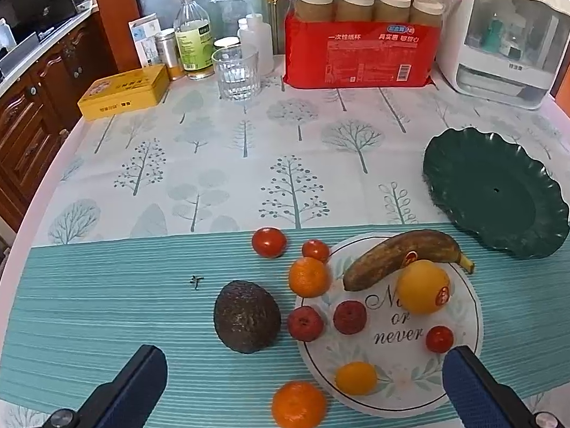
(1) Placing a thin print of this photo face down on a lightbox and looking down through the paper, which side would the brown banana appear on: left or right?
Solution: left
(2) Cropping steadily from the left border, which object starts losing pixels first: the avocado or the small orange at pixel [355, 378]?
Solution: the avocado
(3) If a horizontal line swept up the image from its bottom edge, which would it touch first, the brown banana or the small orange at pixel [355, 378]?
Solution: the small orange
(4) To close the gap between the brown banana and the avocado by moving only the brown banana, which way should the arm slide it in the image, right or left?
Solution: left
